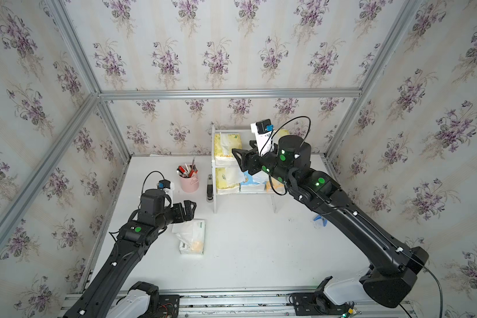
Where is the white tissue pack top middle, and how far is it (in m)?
(190, 233), 0.871 m
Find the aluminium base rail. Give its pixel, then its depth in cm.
(210, 313), 73.4 cm
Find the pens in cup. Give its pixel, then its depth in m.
(186, 171), 1.022 m
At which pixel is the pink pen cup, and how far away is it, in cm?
(189, 185), 100.9 cm
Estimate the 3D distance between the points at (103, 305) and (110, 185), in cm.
78.3
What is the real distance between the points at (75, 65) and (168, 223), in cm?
72.6
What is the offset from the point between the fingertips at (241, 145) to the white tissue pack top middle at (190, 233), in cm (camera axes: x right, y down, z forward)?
-18.8, 33.2, 21.9
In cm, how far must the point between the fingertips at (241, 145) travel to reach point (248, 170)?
10.3
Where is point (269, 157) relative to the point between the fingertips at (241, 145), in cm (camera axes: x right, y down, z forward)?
6.5, 4.4, -9.8
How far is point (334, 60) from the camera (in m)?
0.889
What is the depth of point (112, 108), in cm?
102.0
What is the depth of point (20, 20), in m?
0.606
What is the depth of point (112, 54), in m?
0.845
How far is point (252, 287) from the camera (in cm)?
79.9
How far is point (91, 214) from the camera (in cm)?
94.2
